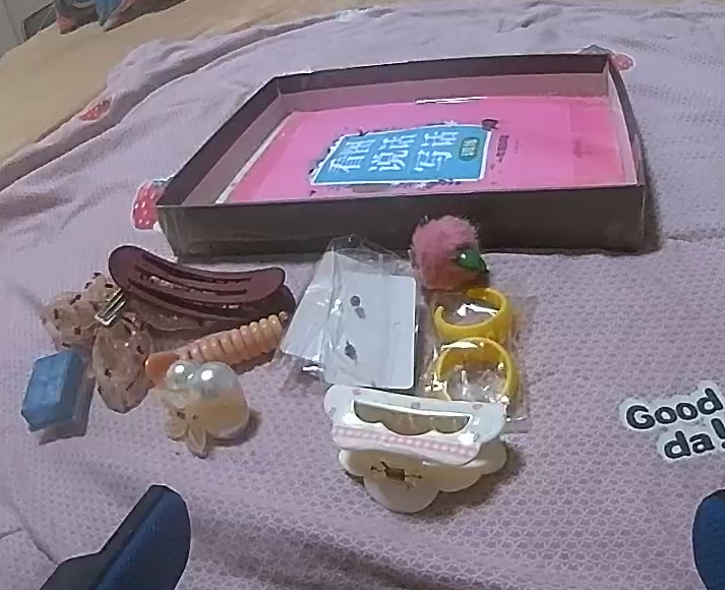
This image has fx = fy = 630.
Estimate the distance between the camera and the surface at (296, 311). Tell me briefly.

Close to 34.3 centimeters.

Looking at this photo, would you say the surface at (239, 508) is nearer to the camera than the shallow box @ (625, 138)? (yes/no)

yes

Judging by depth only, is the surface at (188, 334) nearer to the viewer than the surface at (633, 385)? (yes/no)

no

